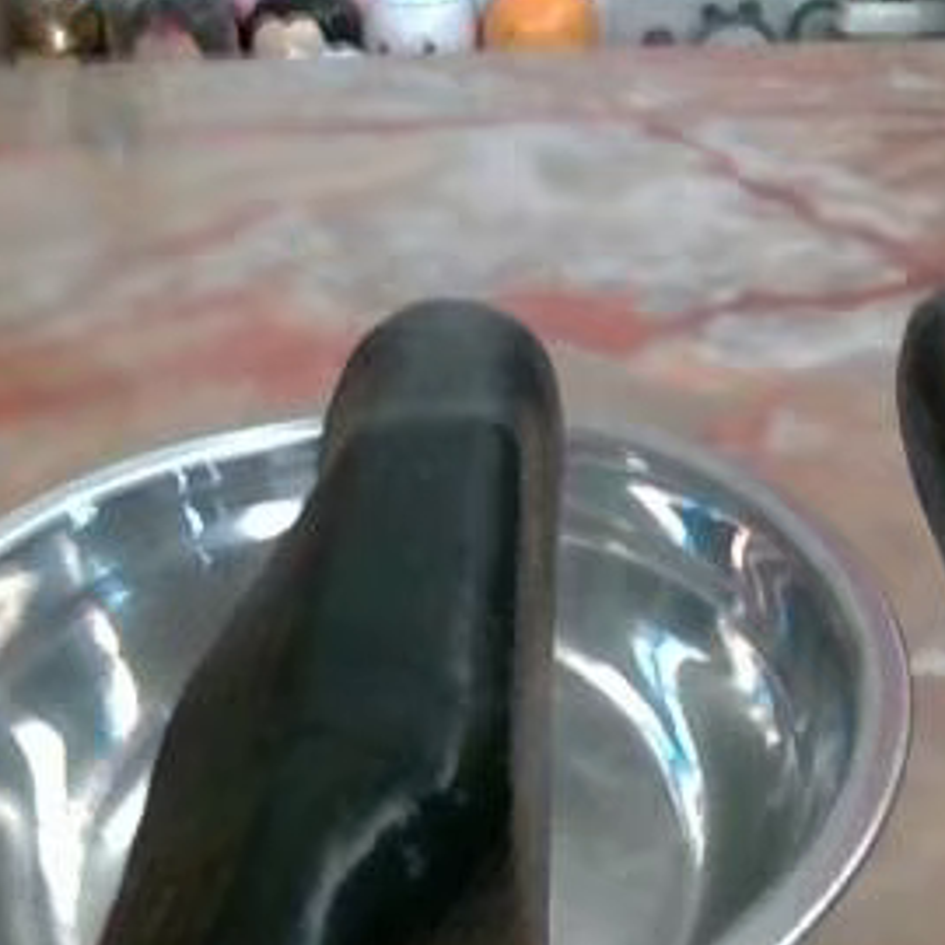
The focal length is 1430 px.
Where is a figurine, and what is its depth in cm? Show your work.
Pixel: (425, 19)
Opposite edges: (372, 15), (474, 15)
Span in the image = 474 - 372 = 102 px
Actual span ≈ 9.0 cm
Depth = focal length * actual span / span in the image = 1430 * 9.0 / 102 = 126.2 cm
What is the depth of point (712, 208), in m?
0.515
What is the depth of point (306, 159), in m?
0.584
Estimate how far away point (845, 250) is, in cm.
47.1
